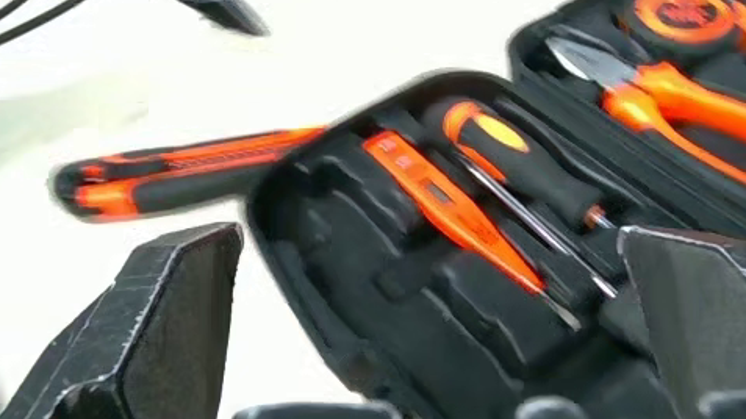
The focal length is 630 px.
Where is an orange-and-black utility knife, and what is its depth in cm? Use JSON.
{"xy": [160, 180], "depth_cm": 29.8}
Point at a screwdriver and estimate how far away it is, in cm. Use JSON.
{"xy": [449, 208], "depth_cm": 25.3}
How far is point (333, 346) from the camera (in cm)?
22.1
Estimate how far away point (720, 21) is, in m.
0.298
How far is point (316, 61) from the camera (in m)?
0.365
